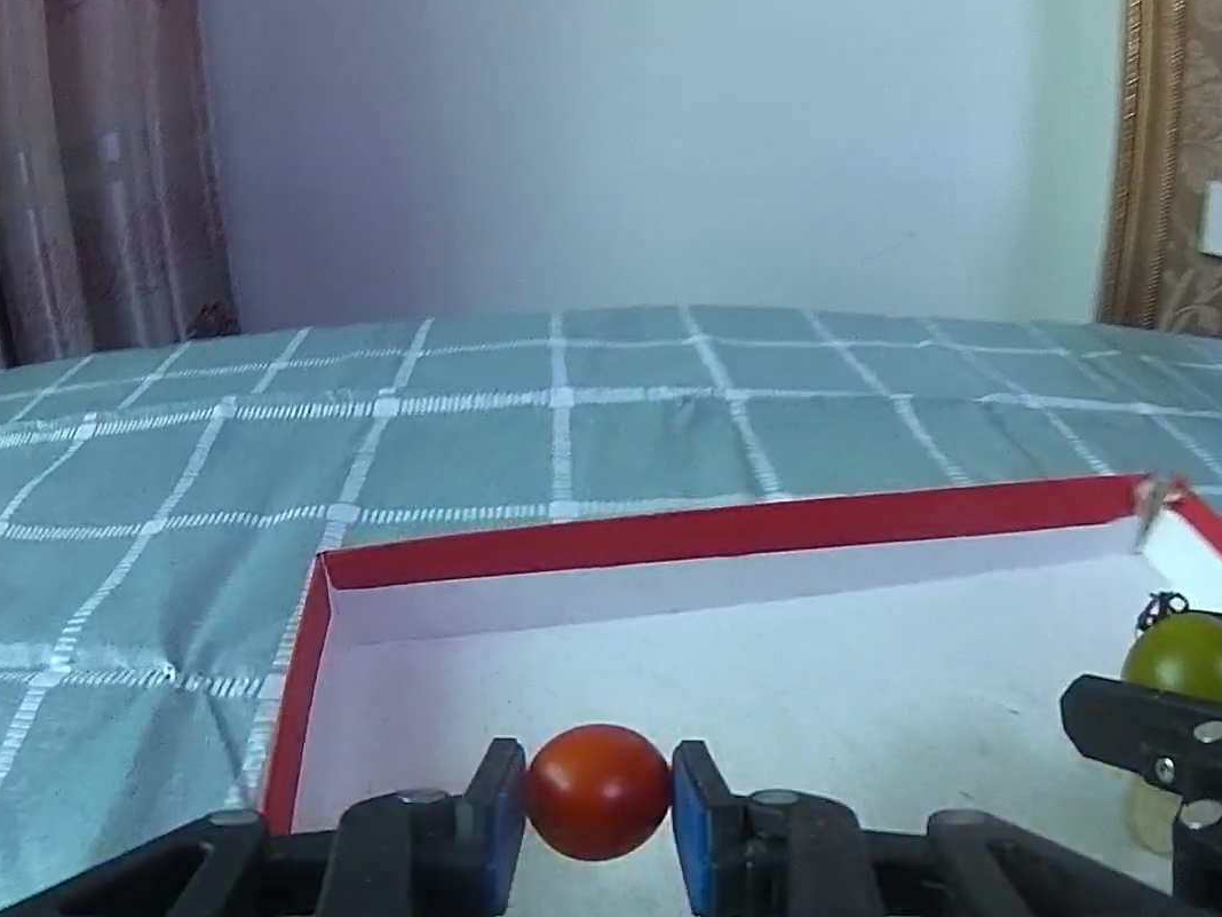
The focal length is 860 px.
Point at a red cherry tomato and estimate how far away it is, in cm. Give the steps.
Pixel: (598, 785)
Endpoints: (597, 724), (597, 860)
Apparent span = 860 - 724 = 136 px
True span ~ 2.3 cm
Distance from the camera = focal length * true span / apparent span = 860 * 2.3 / 136 = 14.5 cm
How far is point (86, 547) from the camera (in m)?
0.32
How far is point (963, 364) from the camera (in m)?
0.50
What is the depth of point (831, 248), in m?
1.01
